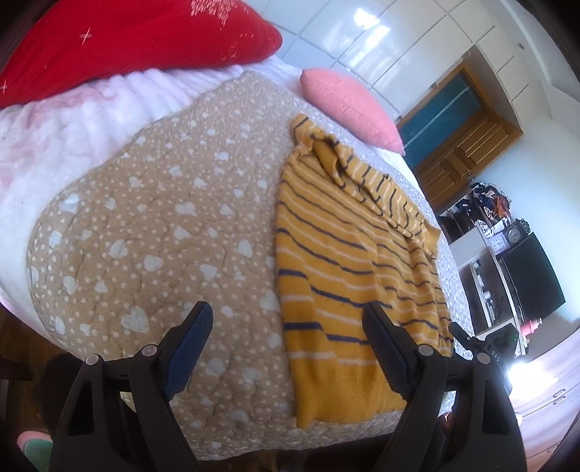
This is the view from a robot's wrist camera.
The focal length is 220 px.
(1) How far is point (430,117) from where the picture was taken? Use centimetres.
Solution: 235.4
(2) I'd like the distance from the camera to the yellow striped sweater at (348,269). Use centimetres.
Solution: 23.3
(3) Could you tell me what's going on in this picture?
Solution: A wide-angle view over black gripper fingers shows a striped garment laid out on a bed with a speckled cover, with cushions and glossy pale panels beyond.
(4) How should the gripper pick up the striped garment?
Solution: Pinch a fabric edge gently and lift slowly.
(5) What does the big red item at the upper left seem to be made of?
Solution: Soft fabric, probably with stuffing inside.
(6) Does point (415,161) sit beyond the 100 cm mark from the camera? Return a boolean.
Solution: True
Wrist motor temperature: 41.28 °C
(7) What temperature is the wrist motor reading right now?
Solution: 41.28 °C
